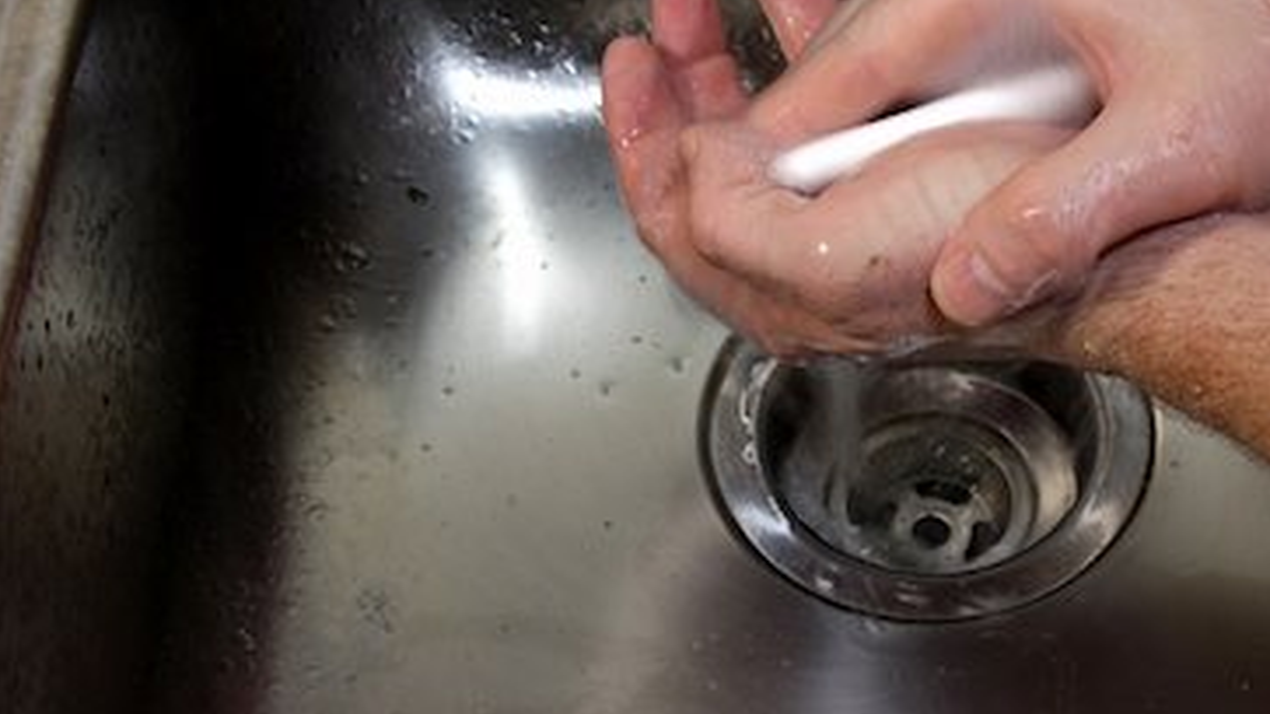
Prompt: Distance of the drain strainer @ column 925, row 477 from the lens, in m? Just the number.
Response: 0.800

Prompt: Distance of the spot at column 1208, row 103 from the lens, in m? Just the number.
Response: 0.655

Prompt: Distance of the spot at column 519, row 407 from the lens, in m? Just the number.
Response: 0.787

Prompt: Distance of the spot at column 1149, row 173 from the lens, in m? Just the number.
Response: 0.649

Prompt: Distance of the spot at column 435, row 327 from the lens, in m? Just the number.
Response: 0.799

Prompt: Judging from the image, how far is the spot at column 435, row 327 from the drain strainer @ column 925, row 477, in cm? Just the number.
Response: 13.5

